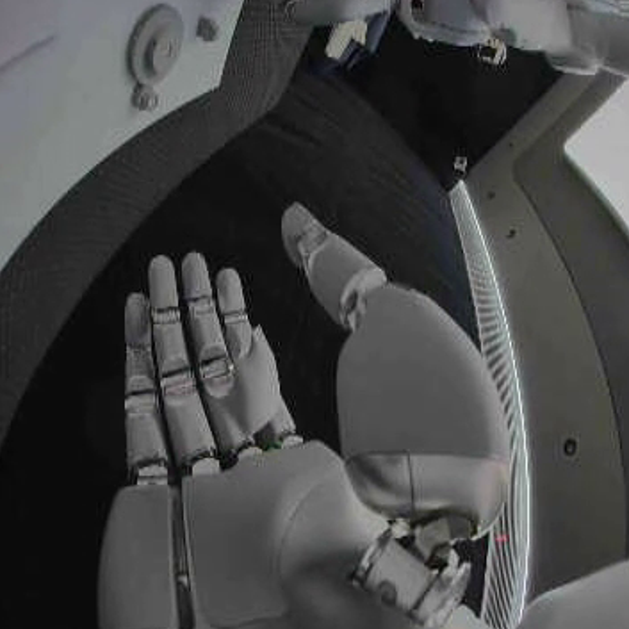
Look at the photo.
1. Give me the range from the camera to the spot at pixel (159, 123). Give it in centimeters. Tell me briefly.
The spot at pixel (159, 123) lies at roughly 20.8 cm from the camera.
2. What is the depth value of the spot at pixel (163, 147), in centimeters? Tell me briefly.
Along the camera's viewing axis, the spot at pixel (163, 147) is 24.3 cm out.
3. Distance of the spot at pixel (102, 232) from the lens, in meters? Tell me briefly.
The distance from the camera to the spot at pixel (102, 232) is 0.205 m.
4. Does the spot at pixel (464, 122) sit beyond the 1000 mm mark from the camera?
Yes.
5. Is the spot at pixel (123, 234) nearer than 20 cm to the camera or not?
No.
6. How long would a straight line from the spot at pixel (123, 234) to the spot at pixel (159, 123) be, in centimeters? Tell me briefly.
Straight-line distance, the spot at pixel (123, 234) to the spot at pixel (159, 123): 12.9 cm.
